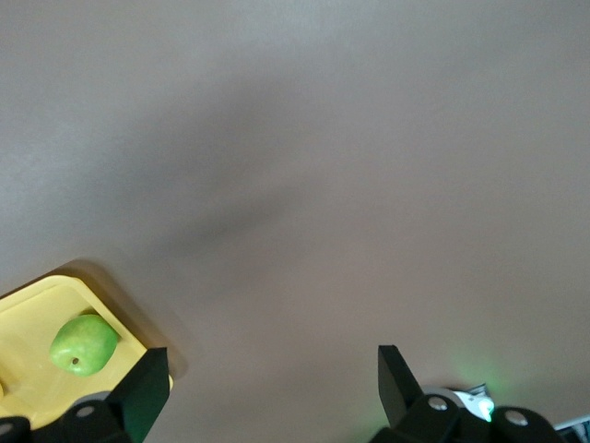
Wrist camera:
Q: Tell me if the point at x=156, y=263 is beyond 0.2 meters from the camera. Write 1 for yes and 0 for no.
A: 1
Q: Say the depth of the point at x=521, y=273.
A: 0.548 meters.
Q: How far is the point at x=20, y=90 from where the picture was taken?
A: 0.392 meters.
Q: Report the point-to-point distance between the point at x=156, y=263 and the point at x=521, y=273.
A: 0.548 meters.
